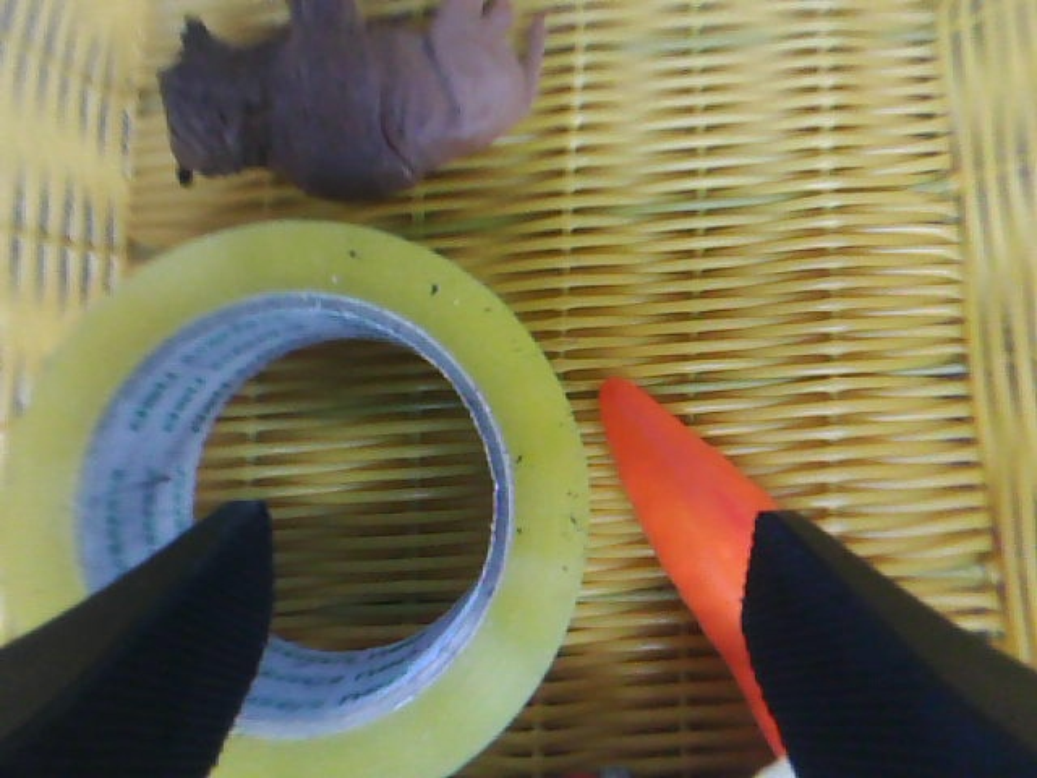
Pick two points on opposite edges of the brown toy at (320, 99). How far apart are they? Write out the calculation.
Real size ≈ 8.5 cm
Opposite edges: (164, 99), (532, 99)
Apparent size = 532 - 164 = 368 px
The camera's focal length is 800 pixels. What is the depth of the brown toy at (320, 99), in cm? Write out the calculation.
Depth = focal length · real size / apparent size = 800 · 8.5 / 368 = 18.5 cm
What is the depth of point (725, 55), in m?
0.21
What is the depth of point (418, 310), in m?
0.16
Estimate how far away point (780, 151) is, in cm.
20.5
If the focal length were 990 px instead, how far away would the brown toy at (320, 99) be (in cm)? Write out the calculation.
Depth = focal length · real size / apparent size = 990 · 8.5 / 368 = 22.9 cm
